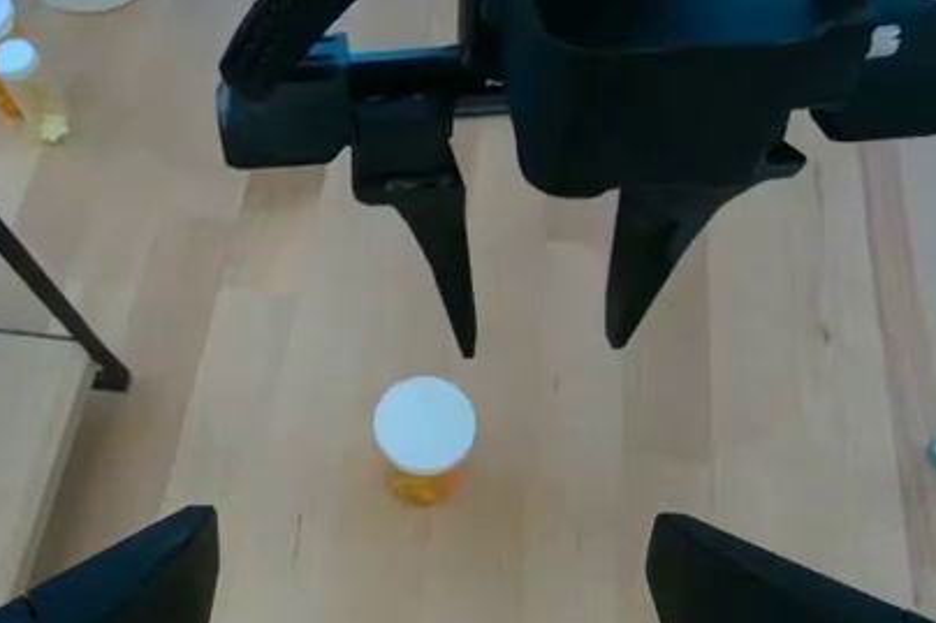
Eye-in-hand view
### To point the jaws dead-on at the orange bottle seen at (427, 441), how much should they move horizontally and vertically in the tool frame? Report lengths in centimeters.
Right 1.5 centimeters, down 6.6 centimeters.

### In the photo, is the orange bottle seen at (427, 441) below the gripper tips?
No.

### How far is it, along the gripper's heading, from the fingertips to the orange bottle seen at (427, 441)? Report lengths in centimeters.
21.0 centimeters.

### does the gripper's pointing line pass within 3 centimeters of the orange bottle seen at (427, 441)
No.

